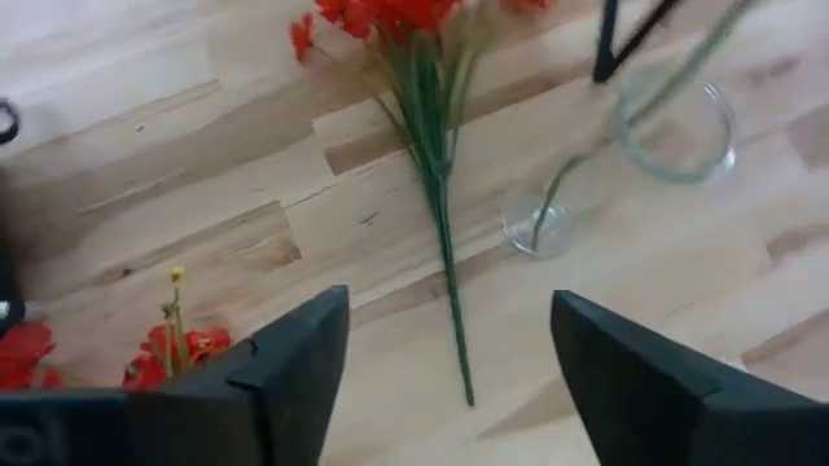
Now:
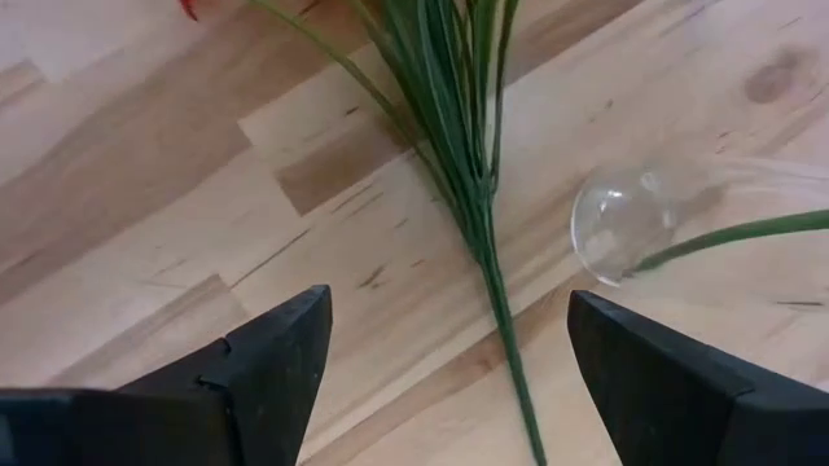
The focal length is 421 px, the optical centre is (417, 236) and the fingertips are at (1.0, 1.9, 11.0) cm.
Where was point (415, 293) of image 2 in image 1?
[394, 233]
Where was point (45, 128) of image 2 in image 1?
[214, 110]
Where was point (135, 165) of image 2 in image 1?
[253, 134]
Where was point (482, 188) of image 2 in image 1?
[442, 177]
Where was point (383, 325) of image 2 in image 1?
[371, 250]
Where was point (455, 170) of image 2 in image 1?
[426, 159]
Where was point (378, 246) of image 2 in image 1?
[376, 200]
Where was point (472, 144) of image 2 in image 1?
[436, 146]
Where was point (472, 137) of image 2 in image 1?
[438, 147]
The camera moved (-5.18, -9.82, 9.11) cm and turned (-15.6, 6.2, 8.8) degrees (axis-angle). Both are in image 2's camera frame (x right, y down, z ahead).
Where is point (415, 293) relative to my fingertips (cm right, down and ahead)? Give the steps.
Same point in image 1: (394, 233)
Lens distortion: small
Corrected for the turn = (394, 233) rotated by (15.6, -6.2, -8.8) degrees = (337, 122)
Disparity in y = 122 - 293 = -171 px
Pixels from centre = 122 - 236 = -114 px
Depth = (focal length * move down - pixels from centre * move ahead) / disparity = (421 * (-9.82) - (-114) * 9.11) / (-171) = (-4134.22 - (-1038.54)) / (-171) = -3095.68 / (-171) = 18.1 cm
Right of the camera = (x - centre x) * depth / focal length = (415 - 417) * 18.1 / 421 = -0.1 cm
Down from the camera = (y - centre y) * depth / focal length = (293 - 236) * 18.1 / 421 = 2.5 cm
From the fingertips = (right, down, depth) - fingertips = (-0.1, 2.5, 18.1) - (1.0, 1.9, 11.0) = (-1.1, 0.6, 7.1) cm
If I closed now, would that point be between the fingertips? no
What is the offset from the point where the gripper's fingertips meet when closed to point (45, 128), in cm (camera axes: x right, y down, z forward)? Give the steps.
Same point in image 1: (214, 110)
Lens distortion: small
Corrected for the turn = (214, 110) rotated by (15.6, -6.2, -8.8) degrees = (93, 2)
Disparity in y = 2 - 128 = -126 px
Pixels from centre = 2 - 236 = -234 px
Depth = (focal length * move down - pixels from centre * move ahead) / disparity = (421 * (-9.82) - (-234) * 9.11) / (-126) = (-4134.22 - (-2131.74)) / (-126) = -2002.48 / (-126) = 15.9 cm
Right of the camera: about -14.2 cm
Down from the camera: about -4.1 cm
From the fingertips = (right, down, depth) - fingertips = (-14.2, -4.1, 15.9) - (1.0, 1.9, 11.0) = (-15.2, -6.0, 4.9) cm
If I closed now, would that point be between the fingertips? no
